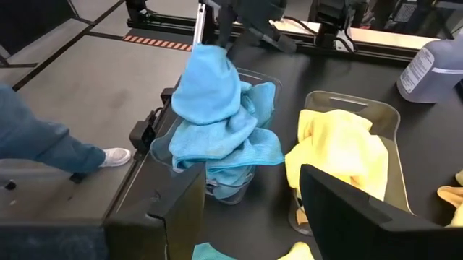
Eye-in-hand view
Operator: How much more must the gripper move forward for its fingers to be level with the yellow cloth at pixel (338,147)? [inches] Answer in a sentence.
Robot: Only counting the approach direction, the yellow cloth at pixel (338,147) is forward of the fingertip plane by 8.1 inches.
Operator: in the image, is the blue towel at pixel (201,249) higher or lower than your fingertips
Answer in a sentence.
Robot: The blue towel at pixel (201,249) is lower in the image.
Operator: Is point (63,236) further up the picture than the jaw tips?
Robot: No.
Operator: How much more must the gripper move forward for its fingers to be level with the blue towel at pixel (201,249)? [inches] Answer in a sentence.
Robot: Only counting the approach direction, the blue towel at pixel (201,249) is forward of the fingertip plane by 6.2 inches.
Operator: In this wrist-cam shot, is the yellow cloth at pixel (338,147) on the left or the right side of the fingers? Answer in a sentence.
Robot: The yellow cloth at pixel (338,147) is positioned to the gripper's right.
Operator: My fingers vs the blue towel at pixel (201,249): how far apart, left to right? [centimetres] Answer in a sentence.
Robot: To line the gripper up with the blue towel at pixel (201,249), it needs to move 5.4 centimetres left.
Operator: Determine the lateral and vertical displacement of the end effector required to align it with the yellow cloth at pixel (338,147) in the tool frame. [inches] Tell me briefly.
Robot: Move 5.5 inches right and 3.2 inches down.
